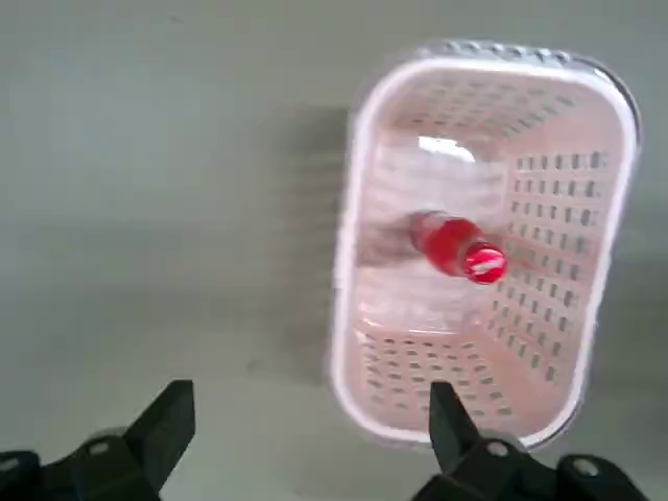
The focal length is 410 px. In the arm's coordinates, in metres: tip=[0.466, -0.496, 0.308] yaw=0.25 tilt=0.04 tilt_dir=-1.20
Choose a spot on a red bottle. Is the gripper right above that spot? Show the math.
Red bottle: pixel (456, 245)
Going straight down, the gripper lands at: (331, 254)
Offset right in the image ≈ 0.098 m
Offset up in the image ≈ 0.031 m
Image right, in the arm's axes = (cos(yaw), sin(yaw)) = (cos(0.25), sin(0.25)) = (0.969, 0.247)
Image up, in the arm's axes = (-sin(yaw), cos(yaw)) = (-0.247, 0.969)
Move = offset right * image right + offset up * image up = 0.098 * (0.969, 0.247) + 0.031 * (-0.247, 0.969) = (0.087, 0.054) m
Target = tip + move = (0.466, -0.496) + (0.087, 0.054) = (0.553, -0.442) m
Distance to move = sqrt(0.087^2 + 0.054^2) = 0.102 m
Lined up (within 0.02 m)? 0.102 >= 0.02, so no
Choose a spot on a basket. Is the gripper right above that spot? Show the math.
Basket: pixel (347, 304)
Going straight down, the gripper lands at: (331, 254)
Offset right in the image ≈ 0.015 m
Offset up in the image ≈ -0.011 m
Image right, in the arm's axes = (cos(yaw), sin(yaw)) = (cos(0.25), sin(0.25)) = (0.969, 0.247)
Image up, in the arm's axes = (-sin(yaw), cos(yaw)) = (-0.247, 0.969)
Move = offset right * image right + offset up * image up = 0.015 * (0.969, 0.247) + (-0.011) * (-0.247, 0.969) = (0.017, -0.007) m
Target = tip + move = (0.466, -0.496) + (0.017, -0.007) = (0.483, -0.503) m
Distance to move = sqrt(0.017^2 + (-0.007)^2) = 0.018 m
Lined up (within 0.02 m)? 0.018 < 0.02, so yes
